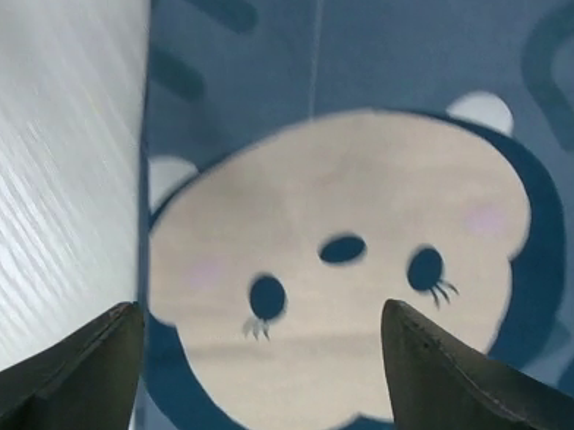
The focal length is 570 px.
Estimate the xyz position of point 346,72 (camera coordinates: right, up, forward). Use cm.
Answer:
(1.7, 4.2, 17.2)

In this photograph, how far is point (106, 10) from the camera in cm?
15.5

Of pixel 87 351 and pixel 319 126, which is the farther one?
pixel 319 126

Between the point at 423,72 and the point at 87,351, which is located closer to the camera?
the point at 87,351

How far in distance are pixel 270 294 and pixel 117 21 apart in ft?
0.327

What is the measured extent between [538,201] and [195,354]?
0.432 ft

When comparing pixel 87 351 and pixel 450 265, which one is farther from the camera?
pixel 450 265

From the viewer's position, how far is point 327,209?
0.189 metres

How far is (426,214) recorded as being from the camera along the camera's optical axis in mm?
196

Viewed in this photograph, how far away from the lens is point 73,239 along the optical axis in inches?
7.06

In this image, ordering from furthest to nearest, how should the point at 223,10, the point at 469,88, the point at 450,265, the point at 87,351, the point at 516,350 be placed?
the point at 516,350 → the point at 450,265 → the point at 469,88 → the point at 223,10 → the point at 87,351

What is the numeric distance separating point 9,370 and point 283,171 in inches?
4.19

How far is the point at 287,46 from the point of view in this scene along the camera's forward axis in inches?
6.56

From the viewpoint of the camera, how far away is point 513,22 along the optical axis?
175 millimetres

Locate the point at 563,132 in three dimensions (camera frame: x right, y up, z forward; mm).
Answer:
(90, 27, 192)

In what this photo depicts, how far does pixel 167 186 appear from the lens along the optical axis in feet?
0.582

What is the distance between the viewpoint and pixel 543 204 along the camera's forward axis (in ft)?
0.663

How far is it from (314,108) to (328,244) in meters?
0.047

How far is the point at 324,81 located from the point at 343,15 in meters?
0.019

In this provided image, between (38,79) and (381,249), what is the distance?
0.121 m

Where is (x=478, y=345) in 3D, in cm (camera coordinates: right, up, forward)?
(7.4, -5.1, 22.3)

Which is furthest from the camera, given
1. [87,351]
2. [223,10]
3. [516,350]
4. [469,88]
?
[516,350]

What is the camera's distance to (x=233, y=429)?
0.222m
